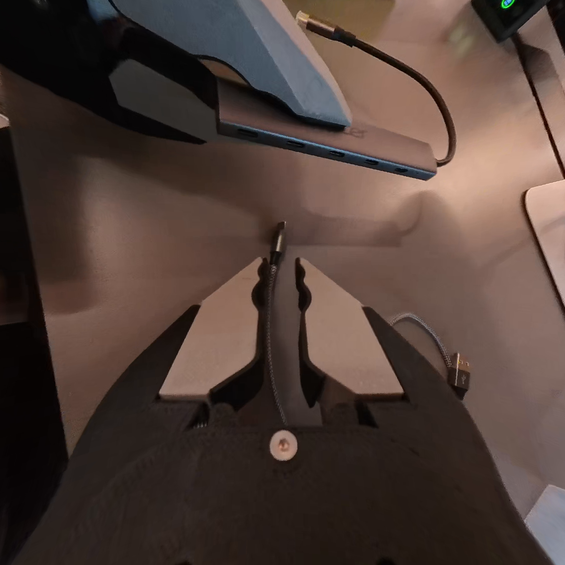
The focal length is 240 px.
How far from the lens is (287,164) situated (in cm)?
17.6

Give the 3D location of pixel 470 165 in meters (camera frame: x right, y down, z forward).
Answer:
(0.207, -0.129, 0.261)

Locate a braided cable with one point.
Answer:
(268, 321)

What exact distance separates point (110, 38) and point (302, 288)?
4.95 inches

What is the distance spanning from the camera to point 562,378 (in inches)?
10.00

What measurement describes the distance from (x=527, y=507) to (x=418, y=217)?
0.874 feet

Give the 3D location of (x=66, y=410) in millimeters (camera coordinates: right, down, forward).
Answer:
(-99, 59, 108)

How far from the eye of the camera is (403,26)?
259mm

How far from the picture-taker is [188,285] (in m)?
0.137

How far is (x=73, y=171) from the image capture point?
12.6 cm

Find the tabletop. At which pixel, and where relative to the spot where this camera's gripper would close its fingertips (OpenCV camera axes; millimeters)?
(153, 214), offset (-74, -25, -16)

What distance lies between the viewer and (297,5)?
0.207m

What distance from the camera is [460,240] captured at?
0.233m

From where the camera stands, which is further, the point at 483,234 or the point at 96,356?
the point at 483,234

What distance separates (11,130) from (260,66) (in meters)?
0.132

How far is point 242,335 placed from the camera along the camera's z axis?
8.1cm

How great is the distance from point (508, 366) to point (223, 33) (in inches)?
12.64

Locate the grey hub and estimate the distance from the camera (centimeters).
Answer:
[324, 143], 10.4 centimeters

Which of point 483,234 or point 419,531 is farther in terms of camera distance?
point 483,234

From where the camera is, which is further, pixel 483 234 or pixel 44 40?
pixel 483 234
